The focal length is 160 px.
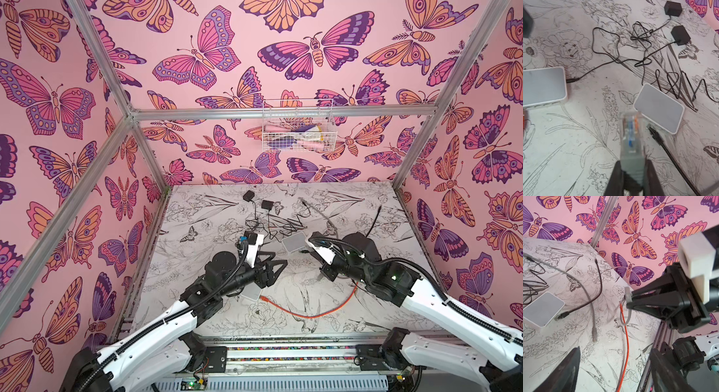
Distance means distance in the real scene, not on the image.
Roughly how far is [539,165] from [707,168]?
317 mm

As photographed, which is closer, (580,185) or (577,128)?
(580,185)

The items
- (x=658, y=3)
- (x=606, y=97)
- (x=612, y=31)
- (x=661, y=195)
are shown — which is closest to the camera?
(x=661, y=195)

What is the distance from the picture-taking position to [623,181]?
83 millimetres

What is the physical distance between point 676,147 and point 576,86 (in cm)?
24.0

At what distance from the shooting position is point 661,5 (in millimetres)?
495

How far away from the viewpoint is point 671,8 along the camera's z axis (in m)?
0.462

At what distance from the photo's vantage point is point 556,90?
1.028ft

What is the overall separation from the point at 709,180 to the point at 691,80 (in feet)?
0.694

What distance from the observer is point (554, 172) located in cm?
28.8

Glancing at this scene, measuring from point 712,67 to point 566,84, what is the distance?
393 mm

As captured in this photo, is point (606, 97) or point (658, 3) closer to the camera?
point (606, 97)

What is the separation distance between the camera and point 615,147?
31.7cm

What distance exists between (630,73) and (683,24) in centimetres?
26.3

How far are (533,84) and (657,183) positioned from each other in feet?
0.983

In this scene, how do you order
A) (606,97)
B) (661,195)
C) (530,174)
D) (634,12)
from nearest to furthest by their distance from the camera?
1. (661,195)
2. (530,174)
3. (606,97)
4. (634,12)

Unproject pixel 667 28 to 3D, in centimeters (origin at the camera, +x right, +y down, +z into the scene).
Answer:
(14.1, -19.9, 46.2)

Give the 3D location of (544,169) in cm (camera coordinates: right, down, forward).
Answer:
(-12.4, 10.8, 28.7)

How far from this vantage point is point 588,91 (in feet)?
1.139

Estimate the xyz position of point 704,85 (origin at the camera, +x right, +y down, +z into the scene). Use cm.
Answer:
(22.0, -3.1, 40.9)

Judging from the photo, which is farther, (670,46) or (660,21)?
(660,21)

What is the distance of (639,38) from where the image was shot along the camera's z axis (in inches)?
16.54

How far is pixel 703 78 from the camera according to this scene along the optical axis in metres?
0.417
